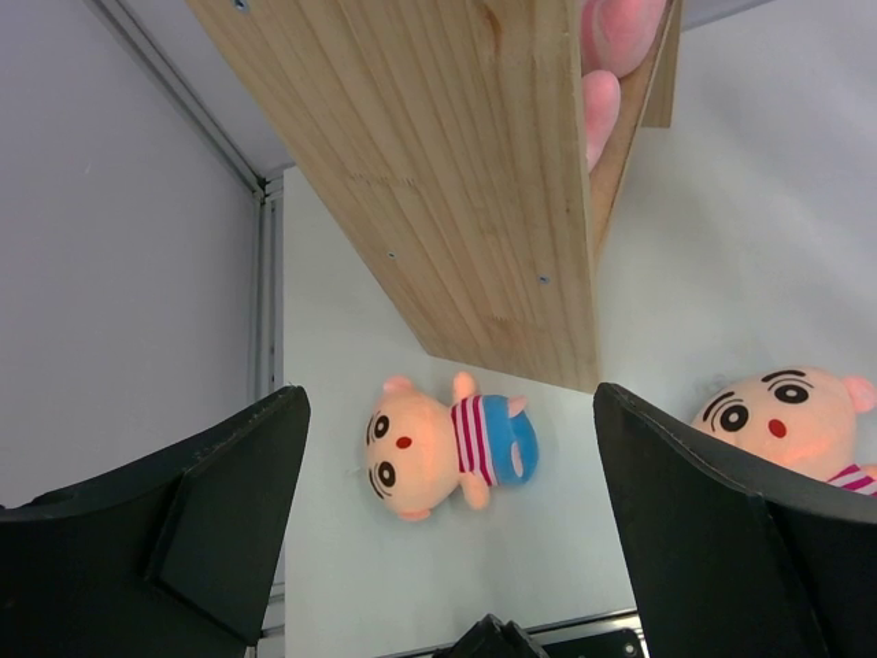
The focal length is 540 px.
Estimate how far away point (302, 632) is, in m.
0.521
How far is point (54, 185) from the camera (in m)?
0.505
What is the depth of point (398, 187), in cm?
35.6
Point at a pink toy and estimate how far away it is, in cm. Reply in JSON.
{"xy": [620, 28], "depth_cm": 39.3}
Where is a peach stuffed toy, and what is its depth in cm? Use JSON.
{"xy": [428, 446], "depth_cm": 48.4}
